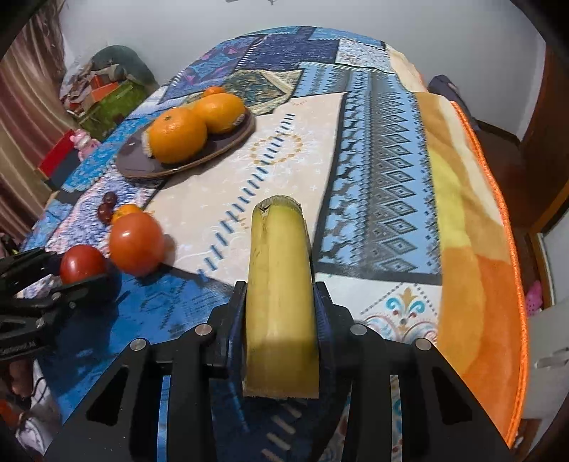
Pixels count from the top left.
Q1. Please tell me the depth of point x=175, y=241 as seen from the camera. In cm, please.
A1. 16.0

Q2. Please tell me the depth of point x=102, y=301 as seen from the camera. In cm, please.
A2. 11.6

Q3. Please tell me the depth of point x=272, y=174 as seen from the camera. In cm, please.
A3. 18.5

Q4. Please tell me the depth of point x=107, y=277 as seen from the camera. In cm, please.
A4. 11.9

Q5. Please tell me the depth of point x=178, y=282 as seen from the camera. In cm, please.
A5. 13.8

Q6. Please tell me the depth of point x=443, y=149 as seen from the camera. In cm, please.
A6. 14.6

